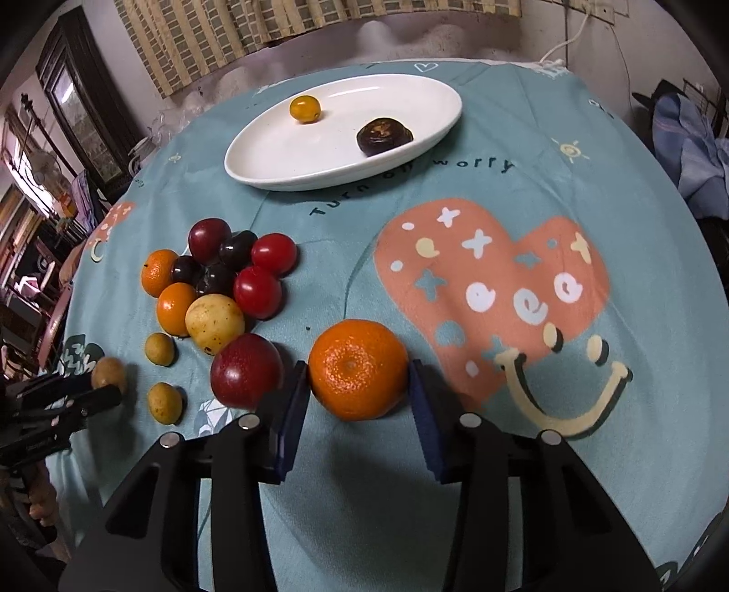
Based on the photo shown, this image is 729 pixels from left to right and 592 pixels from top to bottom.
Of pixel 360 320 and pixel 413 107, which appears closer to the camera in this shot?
pixel 360 320

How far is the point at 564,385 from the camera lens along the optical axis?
107mm

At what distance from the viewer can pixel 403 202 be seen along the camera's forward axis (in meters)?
0.198

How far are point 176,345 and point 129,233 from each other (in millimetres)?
273

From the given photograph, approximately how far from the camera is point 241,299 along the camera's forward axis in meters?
0.160

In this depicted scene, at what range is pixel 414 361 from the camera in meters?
0.115

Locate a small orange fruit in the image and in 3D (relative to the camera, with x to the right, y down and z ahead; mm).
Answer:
(304, 108), at (-69, -231, 281)

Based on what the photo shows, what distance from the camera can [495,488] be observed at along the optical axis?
0.158ft

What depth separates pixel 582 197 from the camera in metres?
0.151

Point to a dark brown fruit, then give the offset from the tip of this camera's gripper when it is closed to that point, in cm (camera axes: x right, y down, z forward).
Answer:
[385,135], offset (1.9, -16.9, 7.2)

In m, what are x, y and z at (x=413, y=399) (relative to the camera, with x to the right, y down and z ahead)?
(0.021, 0.041, 0.107)

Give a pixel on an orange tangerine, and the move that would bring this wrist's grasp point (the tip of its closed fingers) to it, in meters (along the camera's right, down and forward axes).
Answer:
(359, 369), offset (-0.002, -0.008, -0.022)

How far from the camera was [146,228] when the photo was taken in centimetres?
28.9

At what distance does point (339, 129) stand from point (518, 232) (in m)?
0.227

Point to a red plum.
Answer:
(246, 369)

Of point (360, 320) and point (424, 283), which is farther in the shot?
point (424, 283)

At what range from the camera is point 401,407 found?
12.7 centimetres

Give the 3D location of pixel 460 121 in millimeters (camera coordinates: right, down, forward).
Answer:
(100, -178, 229)

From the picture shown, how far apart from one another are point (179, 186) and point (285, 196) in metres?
0.227

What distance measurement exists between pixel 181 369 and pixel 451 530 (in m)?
0.198

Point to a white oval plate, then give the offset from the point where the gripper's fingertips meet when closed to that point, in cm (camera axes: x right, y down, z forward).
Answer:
[319,150], offset (-4.3, -18.6, 12.7)
